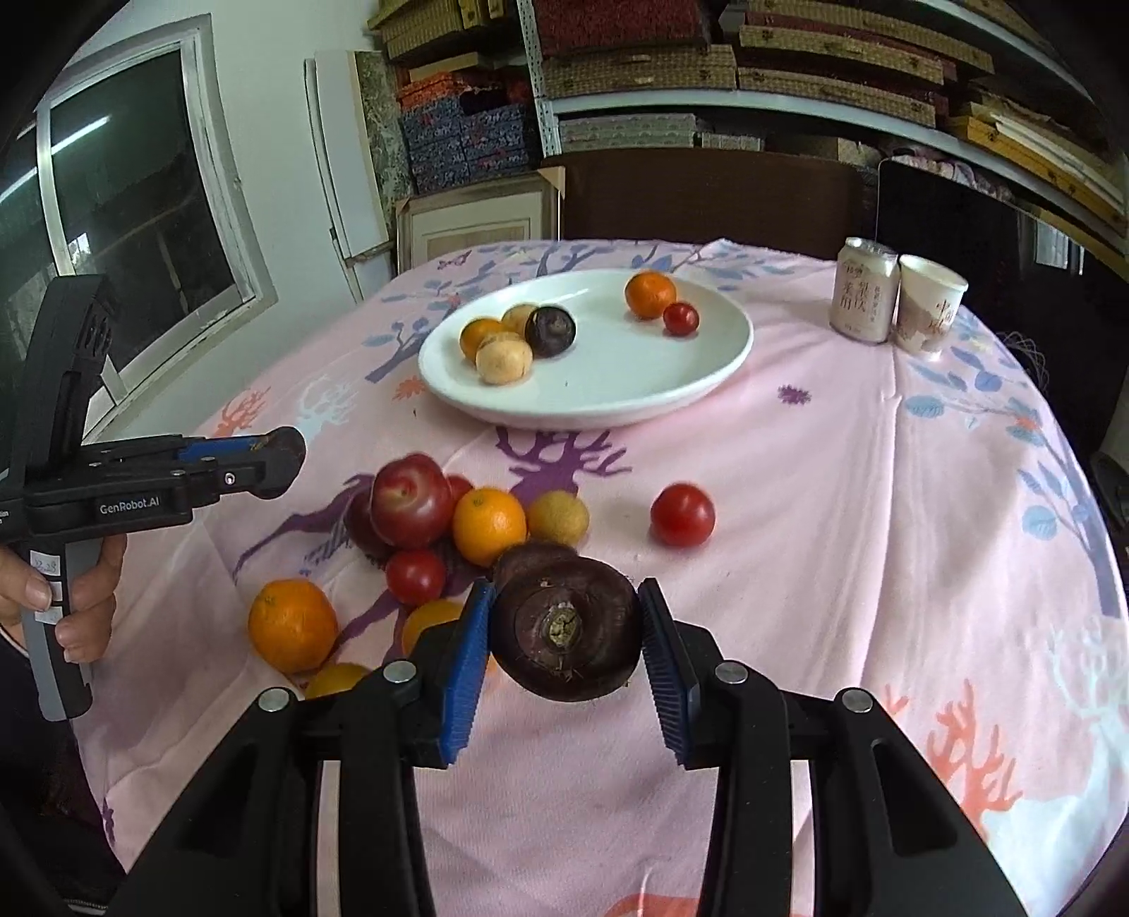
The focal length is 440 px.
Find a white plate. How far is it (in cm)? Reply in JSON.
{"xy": [625, 370], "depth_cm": 30.7}
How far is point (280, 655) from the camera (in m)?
0.153
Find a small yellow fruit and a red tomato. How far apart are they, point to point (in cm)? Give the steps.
Small yellow fruit: at (558, 517), depth ≈ 19.9 cm
Red tomato: at (684, 517), depth ≈ 18.9 cm
Difference across the image ≈ 5.6 cm
Depth difference = 19.9 − 18.9 = 1.0 cm
Distance = √(difference across the image² + depth difference²) = √(5.6² + 1.0²) = 5.7 cm
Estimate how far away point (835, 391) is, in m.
0.272
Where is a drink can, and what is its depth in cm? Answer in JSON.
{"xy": [868, 275], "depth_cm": 28.1}
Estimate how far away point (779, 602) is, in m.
0.171
